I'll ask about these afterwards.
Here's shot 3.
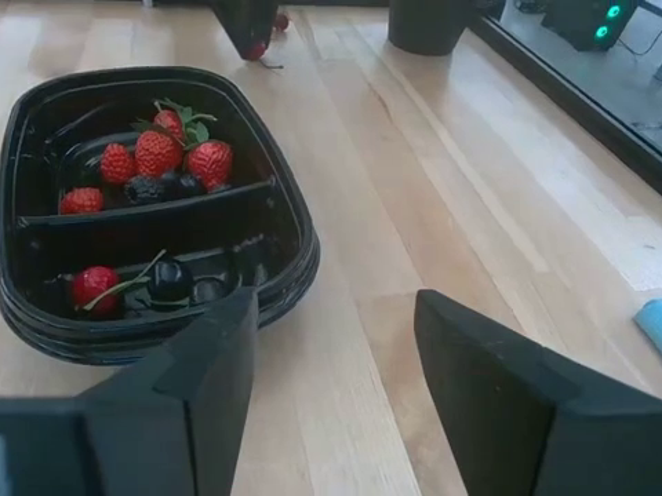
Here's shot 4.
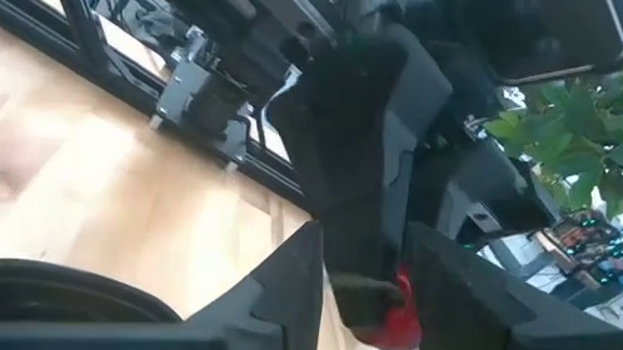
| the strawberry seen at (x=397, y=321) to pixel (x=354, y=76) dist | 0.081 m |
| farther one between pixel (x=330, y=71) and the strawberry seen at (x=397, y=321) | pixel (x=330, y=71) |
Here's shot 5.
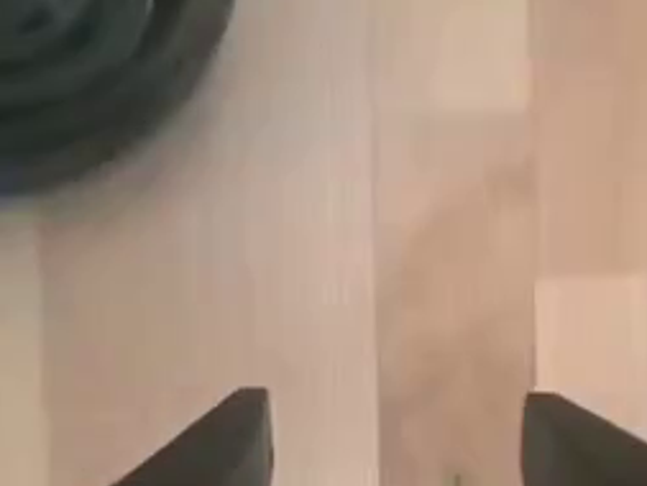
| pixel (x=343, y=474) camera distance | 0.234 m |
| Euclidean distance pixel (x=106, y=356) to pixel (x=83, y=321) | 0.012 m |
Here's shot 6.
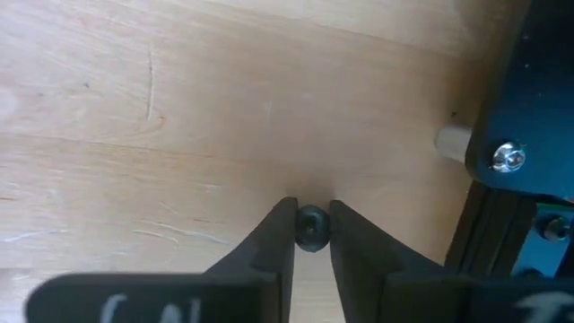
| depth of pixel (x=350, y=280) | 0.077 m |
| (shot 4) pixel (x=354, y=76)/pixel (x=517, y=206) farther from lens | pixel (x=517, y=206) |
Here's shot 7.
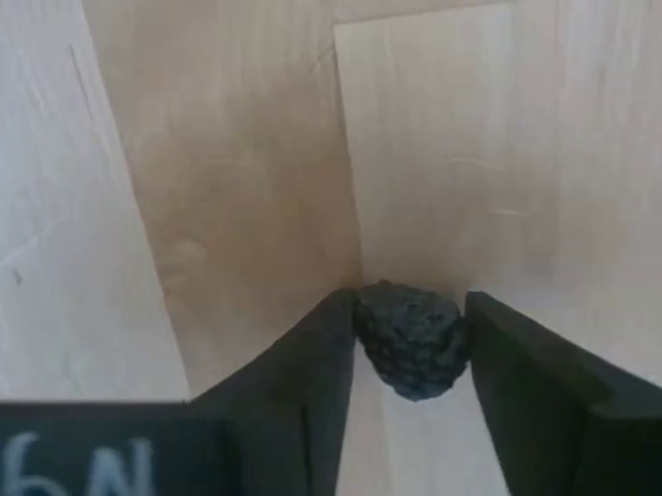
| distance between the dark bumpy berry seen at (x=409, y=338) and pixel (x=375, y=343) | 0.008 m |
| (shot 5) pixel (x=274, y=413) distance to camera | 0.232 m |
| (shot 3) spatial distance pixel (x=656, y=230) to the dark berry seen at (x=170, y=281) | 0.352 m |
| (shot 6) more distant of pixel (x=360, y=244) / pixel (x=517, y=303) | pixel (x=360, y=244) |
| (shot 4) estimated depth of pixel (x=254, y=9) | 0.149 m |
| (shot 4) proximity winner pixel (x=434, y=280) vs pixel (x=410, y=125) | pixel (x=434, y=280) |
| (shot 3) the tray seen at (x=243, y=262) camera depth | 0.267 m |
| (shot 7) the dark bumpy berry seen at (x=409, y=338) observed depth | 0.093 m |
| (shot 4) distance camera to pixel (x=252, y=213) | 0.501 m |
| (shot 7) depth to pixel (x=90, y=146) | 0.090 m |
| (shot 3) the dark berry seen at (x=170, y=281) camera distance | 0.223 m |
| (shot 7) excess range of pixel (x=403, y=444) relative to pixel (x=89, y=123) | 0.027 m |
